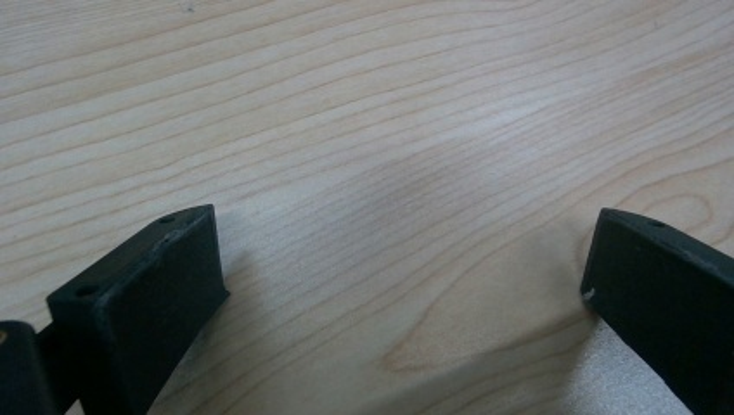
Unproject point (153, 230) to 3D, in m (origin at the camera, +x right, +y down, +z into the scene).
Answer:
(-0.042, 0.004, 0.073)

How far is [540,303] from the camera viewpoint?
9.5 cm

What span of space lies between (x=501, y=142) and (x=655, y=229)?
5.2 centimetres

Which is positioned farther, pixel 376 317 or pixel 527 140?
pixel 527 140

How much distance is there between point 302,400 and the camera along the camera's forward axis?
0.281 ft

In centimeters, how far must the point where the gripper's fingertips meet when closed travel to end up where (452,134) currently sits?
3.5

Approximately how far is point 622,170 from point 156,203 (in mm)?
136

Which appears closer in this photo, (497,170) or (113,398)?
(113,398)

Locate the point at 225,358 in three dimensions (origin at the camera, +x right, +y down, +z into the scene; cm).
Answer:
(-3.4, 3.6, 8.9)

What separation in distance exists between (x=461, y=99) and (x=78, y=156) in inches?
4.70

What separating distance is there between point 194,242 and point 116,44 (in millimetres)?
101

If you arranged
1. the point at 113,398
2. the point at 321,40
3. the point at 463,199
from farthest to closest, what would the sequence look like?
the point at 321,40, the point at 463,199, the point at 113,398

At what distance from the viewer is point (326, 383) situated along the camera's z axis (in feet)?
0.286

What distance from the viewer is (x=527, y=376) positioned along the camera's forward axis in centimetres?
8.8

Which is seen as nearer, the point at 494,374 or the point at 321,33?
the point at 494,374

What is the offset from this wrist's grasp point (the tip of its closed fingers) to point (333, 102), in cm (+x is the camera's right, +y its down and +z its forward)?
(-2.0, -4.1, 0.7)

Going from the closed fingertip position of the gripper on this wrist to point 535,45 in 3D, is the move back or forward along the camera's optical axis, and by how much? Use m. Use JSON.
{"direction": "forward", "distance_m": 0.019}

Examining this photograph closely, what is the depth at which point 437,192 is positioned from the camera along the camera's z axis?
108 mm

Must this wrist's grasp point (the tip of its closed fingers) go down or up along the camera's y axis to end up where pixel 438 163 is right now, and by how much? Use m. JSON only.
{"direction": "up", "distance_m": 0.021}

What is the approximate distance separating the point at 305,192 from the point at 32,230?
75 mm

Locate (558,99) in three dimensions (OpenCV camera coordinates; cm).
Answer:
(6.3, -3.6, 12.3)

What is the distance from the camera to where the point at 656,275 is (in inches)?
2.68

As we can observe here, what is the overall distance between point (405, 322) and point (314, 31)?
10.4 centimetres

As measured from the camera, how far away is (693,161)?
0.371 ft

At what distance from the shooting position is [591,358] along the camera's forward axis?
0.295 ft

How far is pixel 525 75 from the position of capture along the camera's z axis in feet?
0.415

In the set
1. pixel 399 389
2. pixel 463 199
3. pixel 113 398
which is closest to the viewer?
pixel 113 398
